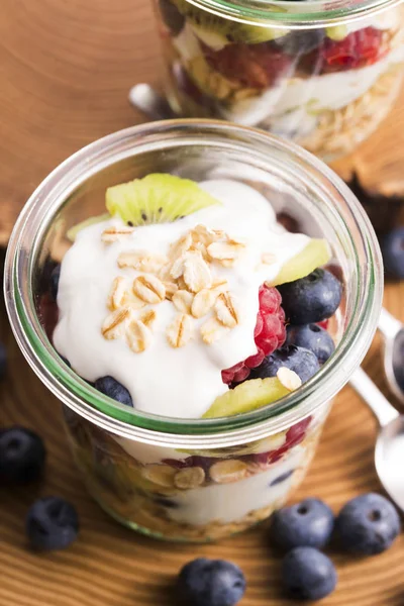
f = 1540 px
(1) For this image, determine the depth of the kiwi slice at [157, 199].
Solution: Roughly 40.2 cm
(2) The raspberry at [262, 334] — real length?
Solution: Roughly 2.3 cm
(3) Measure longest side of the blueberry at [288, 361].
Solution: Roughly 1.6 cm
